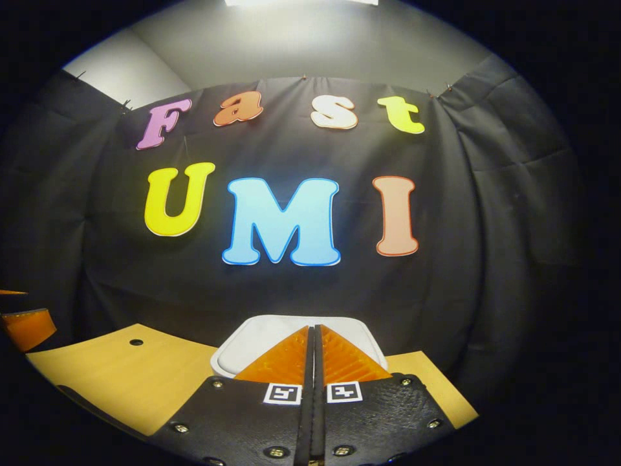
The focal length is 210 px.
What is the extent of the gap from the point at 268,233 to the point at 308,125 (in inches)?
19.20

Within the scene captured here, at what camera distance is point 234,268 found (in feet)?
2.028

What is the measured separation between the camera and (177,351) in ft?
1.525

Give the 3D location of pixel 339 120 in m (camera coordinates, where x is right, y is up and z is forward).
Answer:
(0.110, 0.504, 0.701)

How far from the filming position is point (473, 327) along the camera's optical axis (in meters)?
0.574

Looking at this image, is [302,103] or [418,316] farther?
[302,103]

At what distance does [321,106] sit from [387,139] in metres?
0.316

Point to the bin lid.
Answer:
[254, 340]

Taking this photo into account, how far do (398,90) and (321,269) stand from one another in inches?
41.37

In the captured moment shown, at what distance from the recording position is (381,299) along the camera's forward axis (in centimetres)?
62.7

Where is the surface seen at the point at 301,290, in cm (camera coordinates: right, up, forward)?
(-2.7, -20.2, 61.4)

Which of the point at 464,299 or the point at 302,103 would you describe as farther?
the point at 302,103

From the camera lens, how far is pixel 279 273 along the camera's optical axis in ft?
2.030

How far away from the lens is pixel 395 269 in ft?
2.097

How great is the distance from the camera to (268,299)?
0.609m

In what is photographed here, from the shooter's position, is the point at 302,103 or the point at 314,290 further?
the point at 302,103

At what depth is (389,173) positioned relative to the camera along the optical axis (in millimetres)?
678

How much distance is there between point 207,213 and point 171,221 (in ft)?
0.523
